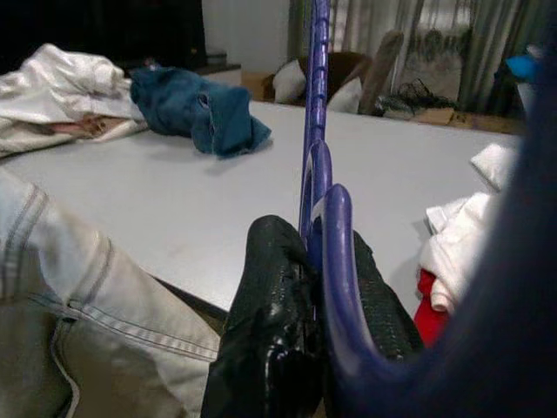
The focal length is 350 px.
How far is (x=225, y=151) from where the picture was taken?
61.1cm

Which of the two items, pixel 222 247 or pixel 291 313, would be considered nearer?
pixel 291 313

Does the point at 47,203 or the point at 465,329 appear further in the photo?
the point at 47,203

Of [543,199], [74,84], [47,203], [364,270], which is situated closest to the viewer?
[543,199]

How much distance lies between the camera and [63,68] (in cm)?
67.8

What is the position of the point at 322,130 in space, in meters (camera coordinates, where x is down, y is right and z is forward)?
(-0.027, 0.016, 0.126)

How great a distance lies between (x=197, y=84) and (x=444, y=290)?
2.042 feet

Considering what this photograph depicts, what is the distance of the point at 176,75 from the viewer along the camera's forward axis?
0.718m

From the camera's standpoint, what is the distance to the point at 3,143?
23.62 inches

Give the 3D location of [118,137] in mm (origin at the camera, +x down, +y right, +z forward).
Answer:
(-137, -324, 711)

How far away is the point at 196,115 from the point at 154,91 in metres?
0.138

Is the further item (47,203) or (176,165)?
(176,165)

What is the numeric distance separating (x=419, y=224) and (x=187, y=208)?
0.294 m

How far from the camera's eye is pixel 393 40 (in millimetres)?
1376

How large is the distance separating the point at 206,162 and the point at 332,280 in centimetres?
55.8

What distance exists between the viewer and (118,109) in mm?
726

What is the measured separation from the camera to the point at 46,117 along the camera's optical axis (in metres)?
0.644

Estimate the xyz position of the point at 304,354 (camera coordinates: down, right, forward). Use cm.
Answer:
(2.6, 0.4, 6.1)

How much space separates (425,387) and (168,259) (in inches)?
13.29

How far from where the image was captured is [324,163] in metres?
0.103

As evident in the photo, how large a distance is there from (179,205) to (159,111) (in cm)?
29.3

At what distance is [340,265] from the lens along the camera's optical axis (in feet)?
0.215

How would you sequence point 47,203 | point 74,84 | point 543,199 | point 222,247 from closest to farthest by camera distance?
point 543,199 < point 47,203 < point 222,247 < point 74,84
